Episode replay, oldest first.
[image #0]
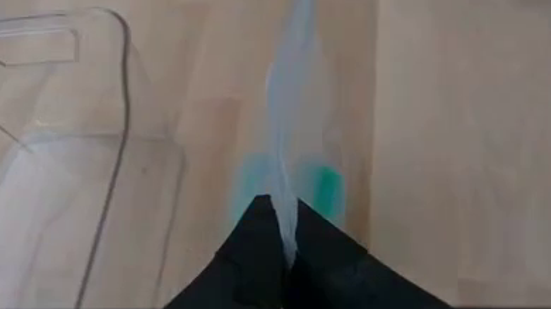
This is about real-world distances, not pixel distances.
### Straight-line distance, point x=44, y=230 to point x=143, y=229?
0.072 m

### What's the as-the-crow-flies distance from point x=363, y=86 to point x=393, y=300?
0.249 m

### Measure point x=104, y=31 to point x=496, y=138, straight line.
0.305 m

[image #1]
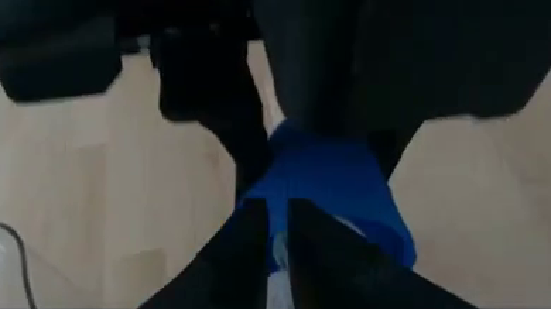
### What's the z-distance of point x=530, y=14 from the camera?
0.070 m

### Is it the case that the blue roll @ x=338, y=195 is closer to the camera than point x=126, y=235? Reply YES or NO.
YES

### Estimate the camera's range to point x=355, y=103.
0.074 m

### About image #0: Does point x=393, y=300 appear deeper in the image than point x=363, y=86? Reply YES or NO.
NO

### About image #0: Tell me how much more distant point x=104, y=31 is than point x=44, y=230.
0.084 m

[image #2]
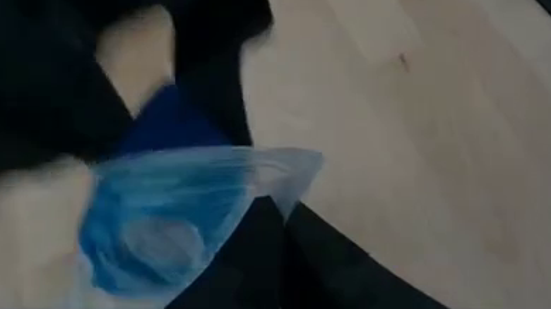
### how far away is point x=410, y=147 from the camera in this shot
0.279 m

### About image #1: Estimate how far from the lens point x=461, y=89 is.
0.077 m

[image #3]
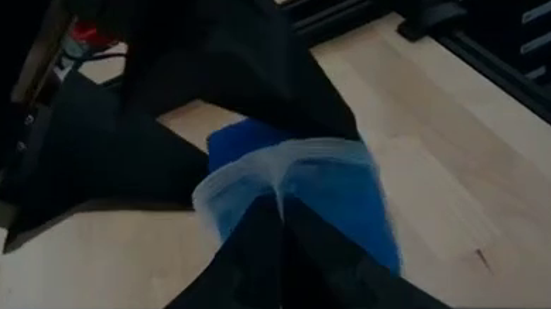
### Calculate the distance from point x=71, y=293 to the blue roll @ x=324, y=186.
0.275 m

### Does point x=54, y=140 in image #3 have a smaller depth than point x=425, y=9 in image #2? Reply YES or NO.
YES

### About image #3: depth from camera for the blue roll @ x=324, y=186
0.125 m

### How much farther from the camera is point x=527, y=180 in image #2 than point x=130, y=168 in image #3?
0.114 m

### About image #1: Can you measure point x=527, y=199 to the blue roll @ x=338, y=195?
0.181 m

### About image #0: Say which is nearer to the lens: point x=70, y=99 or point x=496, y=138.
point x=496, y=138

